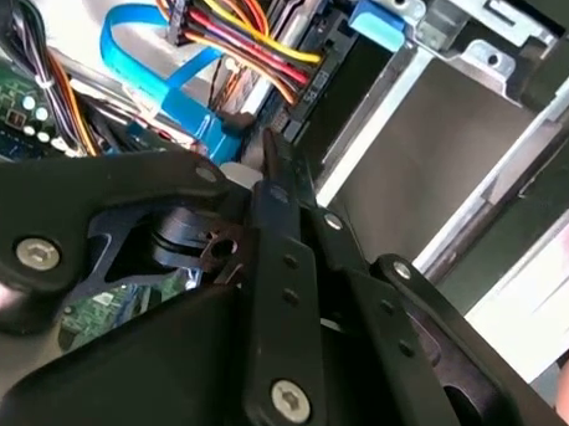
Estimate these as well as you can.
- The surface at (104,297) and the surface at (178,342): which one is nearer to the camera? Answer in a sentence.
- It's the surface at (178,342).
- Of the surface at (539,240) and the surface at (550,280), is the latter farther from the camera? (yes/no)
- yes
- From this vantage point, how far off is the surface at (518,118)? Tell me briefly.
- 0.187 meters.
- Tell me the distance between the surface at (245,4) and the surface at (518,118). Answer in a sentence.
- I get 0.112 meters.
- how far away is the surface at (257,230) from the camera in this shot
Tell me briefly.
- 0.101 meters.
- How far does the surface at (245,4) lie from the point of view of this shot? Tell me briefly.
- 0.191 meters or so.
